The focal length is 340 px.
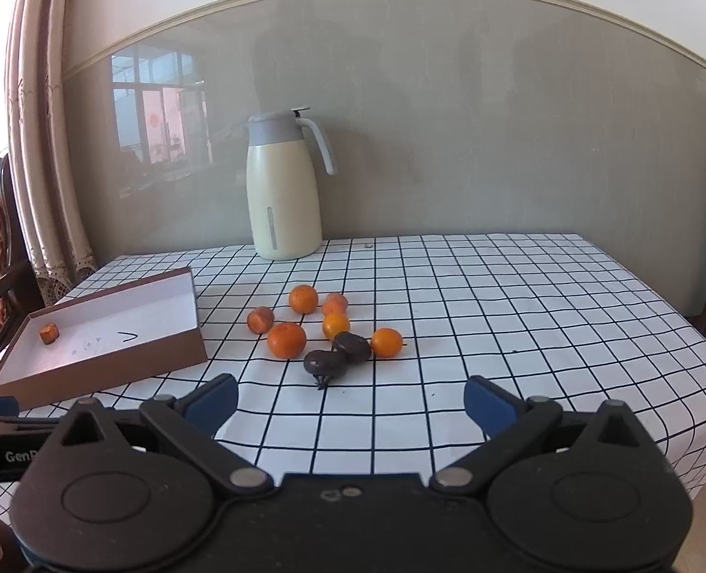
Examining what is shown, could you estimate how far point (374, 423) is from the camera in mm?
283

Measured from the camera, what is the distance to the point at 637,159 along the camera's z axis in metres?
0.585

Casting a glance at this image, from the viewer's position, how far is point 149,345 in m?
0.332

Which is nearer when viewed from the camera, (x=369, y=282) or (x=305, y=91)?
(x=369, y=282)

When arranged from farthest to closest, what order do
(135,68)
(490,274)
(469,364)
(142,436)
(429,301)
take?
(135,68) → (490,274) → (429,301) → (469,364) → (142,436)

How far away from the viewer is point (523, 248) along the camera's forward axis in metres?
0.606

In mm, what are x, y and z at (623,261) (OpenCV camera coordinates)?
(684, -69, 690)

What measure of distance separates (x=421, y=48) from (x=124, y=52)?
2.228 feet

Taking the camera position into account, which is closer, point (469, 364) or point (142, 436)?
point (142, 436)

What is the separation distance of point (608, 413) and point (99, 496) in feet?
0.375

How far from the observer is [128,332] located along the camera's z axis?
0.425m

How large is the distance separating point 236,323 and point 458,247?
1.358ft

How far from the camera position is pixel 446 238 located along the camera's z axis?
2.211 ft

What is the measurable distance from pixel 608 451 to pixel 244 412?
30.3cm

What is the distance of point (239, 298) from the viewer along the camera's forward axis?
1.672ft

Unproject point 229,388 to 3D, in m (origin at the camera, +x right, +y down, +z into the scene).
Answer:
(-0.045, 0.037, 0.118)

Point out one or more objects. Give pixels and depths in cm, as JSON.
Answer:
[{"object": "fruits", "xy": [331, 335], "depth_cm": 38.5}, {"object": "glossy wall panel", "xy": [454, 140], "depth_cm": 62.6}]

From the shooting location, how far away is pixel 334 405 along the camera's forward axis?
0.305m
